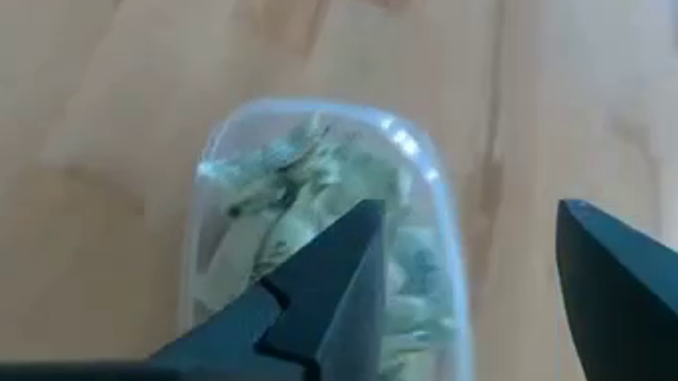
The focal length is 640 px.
| farther one between the surface at (390, 127) and the surface at (605, 133) | surface at (605, 133) |
| closest between the surface at (38, 64) and the surface at (576, 154) | surface at (38, 64) |
| distance from camera to the surface at (170, 279) (centimeters) | 25.4 |
